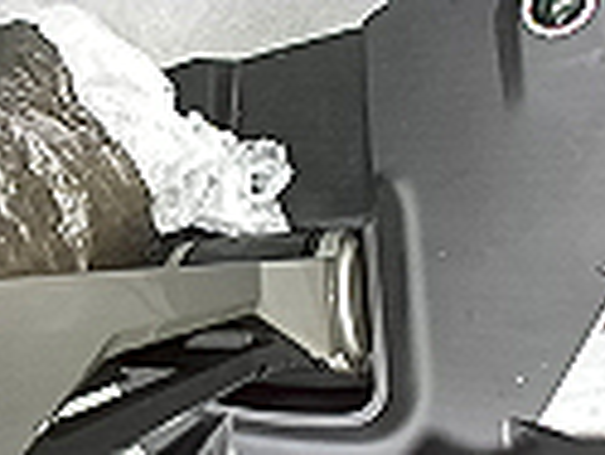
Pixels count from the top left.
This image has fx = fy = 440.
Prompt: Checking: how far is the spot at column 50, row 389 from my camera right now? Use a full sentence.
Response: In camera coordinates, the spot at column 50, row 389 has a depth of 15.6 cm.

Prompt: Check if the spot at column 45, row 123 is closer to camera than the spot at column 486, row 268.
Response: Yes.

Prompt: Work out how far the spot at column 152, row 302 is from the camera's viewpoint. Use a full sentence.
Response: The picture puts the spot at column 152, row 302 at a depth of 19.4 cm.

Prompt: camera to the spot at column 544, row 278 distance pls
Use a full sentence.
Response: Along the camera's viewing axis, the spot at column 544, row 278 is 40.3 cm out.

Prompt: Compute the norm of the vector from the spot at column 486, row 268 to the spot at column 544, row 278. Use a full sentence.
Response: distance from the spot at column 486, row 268 to the spot at column 544, row 278 is roughly 5.1 cm

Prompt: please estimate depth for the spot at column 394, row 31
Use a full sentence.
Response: From where the picture was taken, the spot at column 394, row 31 is about 48.6 cm away.

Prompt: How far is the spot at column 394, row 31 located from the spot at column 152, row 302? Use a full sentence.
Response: The spot at column 152, row 302 lies at a distance from the spot at column 394, row 31 of about 42.1 cm.

